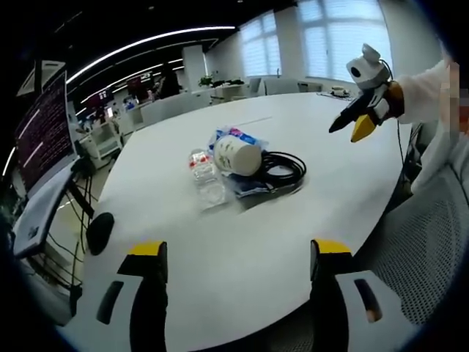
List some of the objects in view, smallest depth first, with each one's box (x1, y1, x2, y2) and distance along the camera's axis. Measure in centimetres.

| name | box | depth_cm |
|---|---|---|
| white paper cup | [214, 136, 262, 176] | 24.9 |
| clear plastic bottle | [189, 149, 227, 209] | 26.4 |
| coiled black cable | [251, 151, 306, 191] | 31.0 |
| blue plastic snack bag | [208, 127, 267, 155] | 39.9 |
| gray mesh chair | [264, 78, 300, 95] | 148.0 |
| green potted plant | [199, 76, 213, 87] | 321.7 |

